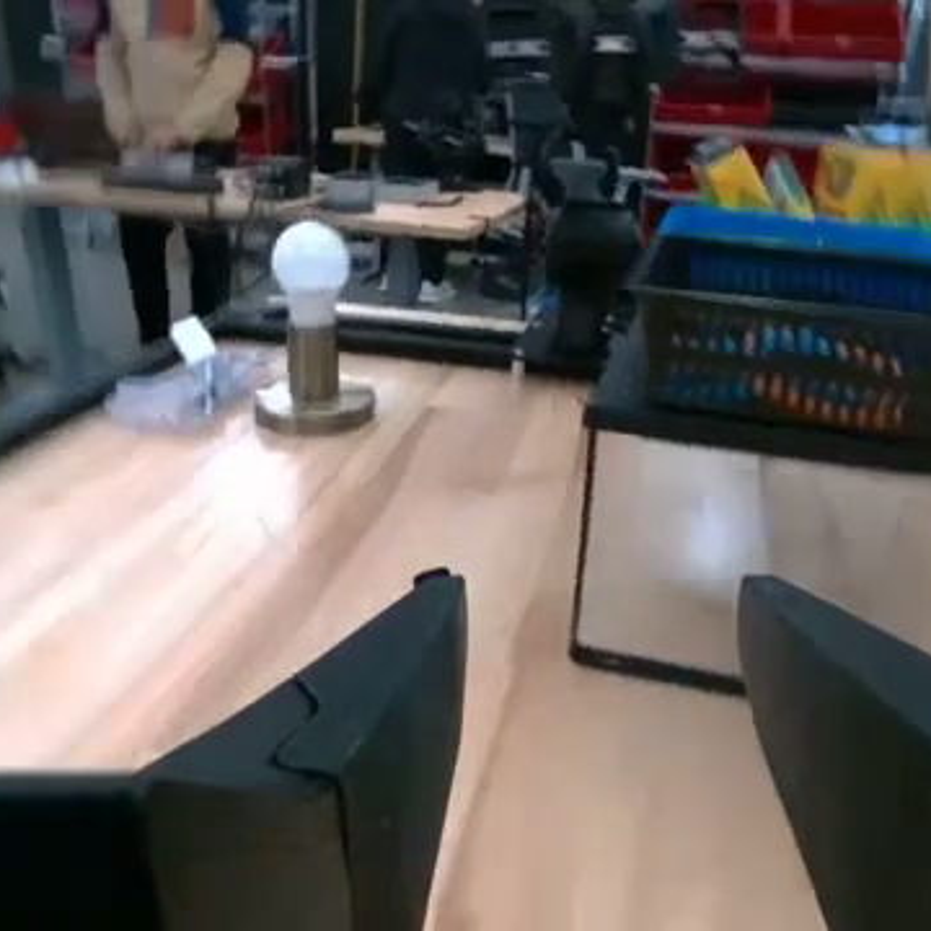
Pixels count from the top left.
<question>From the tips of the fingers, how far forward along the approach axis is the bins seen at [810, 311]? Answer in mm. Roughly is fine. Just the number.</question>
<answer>233</answer>
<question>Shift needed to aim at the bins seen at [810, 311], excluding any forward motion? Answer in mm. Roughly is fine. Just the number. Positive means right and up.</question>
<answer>+98, +3</answer>
